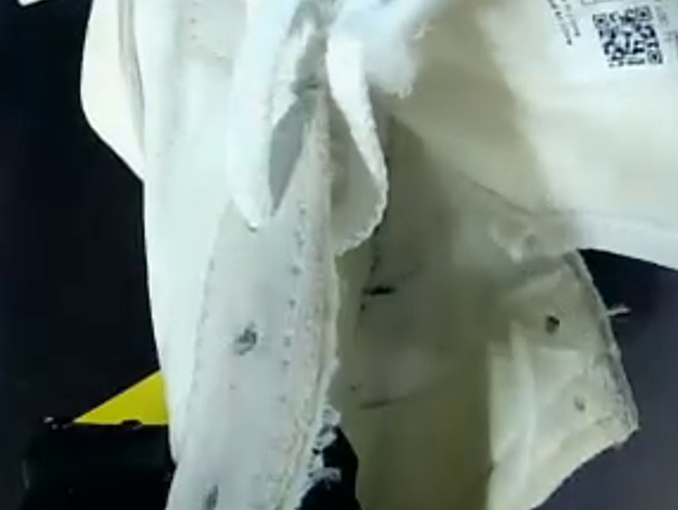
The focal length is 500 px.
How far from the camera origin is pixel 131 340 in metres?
0.178

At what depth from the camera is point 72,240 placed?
0.554 ft

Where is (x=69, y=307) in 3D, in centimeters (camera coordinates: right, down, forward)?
(-10.0, 2.2, 17.0)

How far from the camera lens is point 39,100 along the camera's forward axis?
0.161m

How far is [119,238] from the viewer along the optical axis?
0.575 ft

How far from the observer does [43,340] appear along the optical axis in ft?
0.547

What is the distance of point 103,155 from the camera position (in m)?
0.171

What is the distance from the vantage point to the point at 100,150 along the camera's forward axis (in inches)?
6.72

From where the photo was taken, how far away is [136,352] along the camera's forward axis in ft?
0.588

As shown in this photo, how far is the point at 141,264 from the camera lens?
0.179 meters
